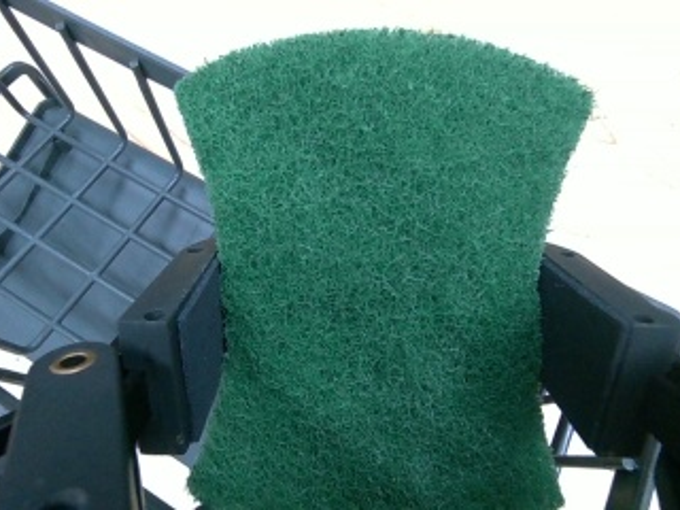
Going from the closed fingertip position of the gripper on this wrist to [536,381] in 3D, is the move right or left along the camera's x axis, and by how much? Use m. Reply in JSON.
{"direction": "right", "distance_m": 0.027}

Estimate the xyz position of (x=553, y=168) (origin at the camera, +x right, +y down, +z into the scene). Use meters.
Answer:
(0.035, -0.014, 0.075)

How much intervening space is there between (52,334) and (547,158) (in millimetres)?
160

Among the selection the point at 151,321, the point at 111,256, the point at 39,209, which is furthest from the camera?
the point at 39,209

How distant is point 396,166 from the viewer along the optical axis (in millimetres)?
75

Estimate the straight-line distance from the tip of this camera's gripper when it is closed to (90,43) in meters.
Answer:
0.110

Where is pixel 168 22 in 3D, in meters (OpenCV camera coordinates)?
(-0.101, -0.138, 0.272)

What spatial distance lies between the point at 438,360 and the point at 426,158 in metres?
0.034

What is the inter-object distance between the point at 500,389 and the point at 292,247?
0.043 metres

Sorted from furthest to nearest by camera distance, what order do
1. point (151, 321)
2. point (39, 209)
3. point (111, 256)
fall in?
point (39, 209), point (111, 256), point (151, 321)

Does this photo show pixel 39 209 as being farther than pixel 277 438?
Yes

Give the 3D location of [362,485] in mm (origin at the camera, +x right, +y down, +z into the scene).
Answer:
(4, 39, 78)

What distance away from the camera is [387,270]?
7.7 centimetres

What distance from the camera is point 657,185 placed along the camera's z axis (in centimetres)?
24.4

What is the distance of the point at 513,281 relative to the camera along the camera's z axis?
0.080 meters

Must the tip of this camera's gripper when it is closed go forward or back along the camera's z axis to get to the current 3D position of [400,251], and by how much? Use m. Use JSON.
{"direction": "back", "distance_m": 0.035}

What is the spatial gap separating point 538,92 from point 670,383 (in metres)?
0.047

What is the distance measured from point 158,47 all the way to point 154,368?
9.89 inches

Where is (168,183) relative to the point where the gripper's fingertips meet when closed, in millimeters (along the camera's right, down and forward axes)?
(-75, -34, 68)

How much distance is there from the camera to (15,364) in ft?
0.615

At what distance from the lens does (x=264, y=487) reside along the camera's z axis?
7.8cm

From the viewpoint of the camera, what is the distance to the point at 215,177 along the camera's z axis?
8.0cm

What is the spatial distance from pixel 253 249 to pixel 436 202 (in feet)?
0.104

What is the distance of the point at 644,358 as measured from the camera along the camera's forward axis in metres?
0.066

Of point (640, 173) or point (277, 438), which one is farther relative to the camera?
point (640, 173)

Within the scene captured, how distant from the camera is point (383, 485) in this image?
77 millimetres

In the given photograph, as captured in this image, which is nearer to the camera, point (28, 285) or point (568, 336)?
point (568, 336)
